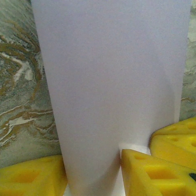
As seen in the photo, which lies farther from the camera: the sheet seen at [111, 81] or the point at [160, 151]? Reply in plain English. -> The point at [160, 151].
Is it more than 10 centimetres from the camera to the point at [12, 86]? -> No.
Can you measure the point at [185, 126] to the sheet seen at [111, 81]? No need to be exact. Reply in plain English. -> Looks like 7 centimetres.
Looking at this photo, is the point at [185, 126] or the point at [97, 173] farther from where the picture was taken? Reply in plain English. -> The point at [185, 126] is the more distant one.
Please report the distance between the lens and the point at [7, 98]. No need to be exact. Reply in plain English. -> The point at [7, 98] sits about 7 centimetres away.
depth from camera for the point at [113, 108]
No need to be exact. Reply in plain English. -> 8 centimetres from the camera.
Guess how far the point at [142, 156] is from the lens. No need to be exact. Reply in plain English. -> 8 centimetres or so.
